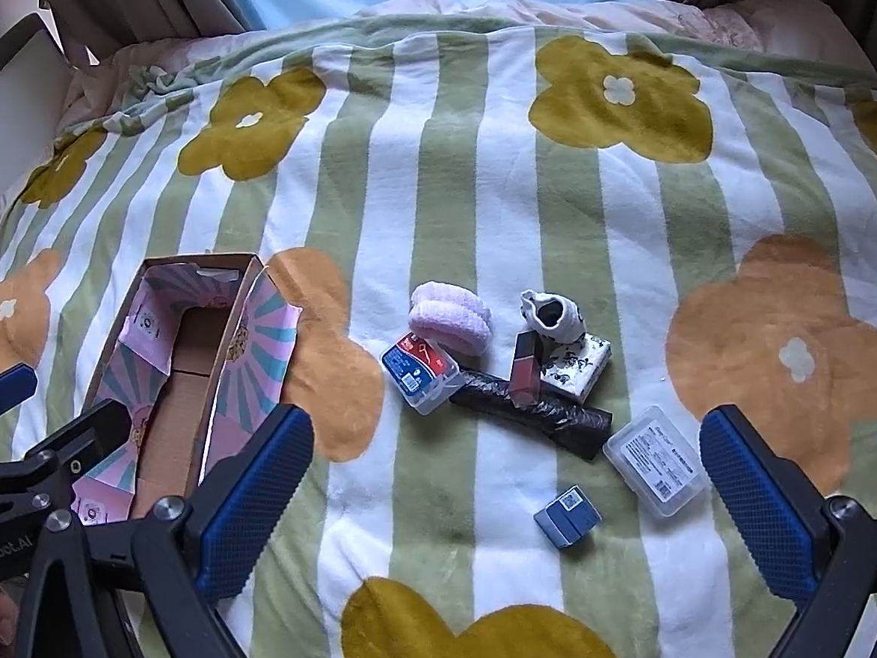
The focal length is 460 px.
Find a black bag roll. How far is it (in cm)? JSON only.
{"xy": [576, 428], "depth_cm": 37.3}
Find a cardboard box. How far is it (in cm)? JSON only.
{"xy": [202, 336], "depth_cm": 44.5}
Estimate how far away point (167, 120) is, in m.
0.680
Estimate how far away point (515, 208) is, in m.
0.503
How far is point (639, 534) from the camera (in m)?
0.334
